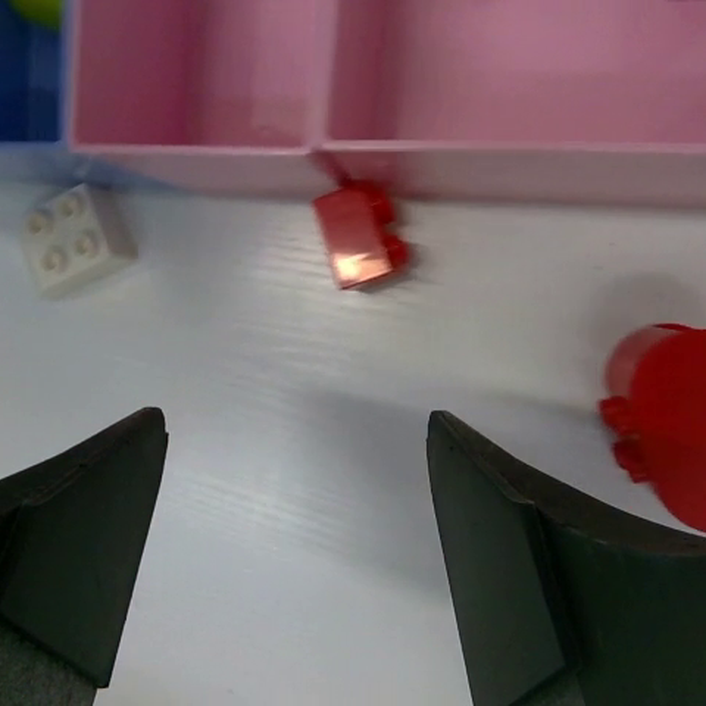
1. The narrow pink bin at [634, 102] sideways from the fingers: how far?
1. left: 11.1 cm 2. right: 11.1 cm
2
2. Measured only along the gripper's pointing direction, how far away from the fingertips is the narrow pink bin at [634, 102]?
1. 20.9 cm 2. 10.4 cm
2
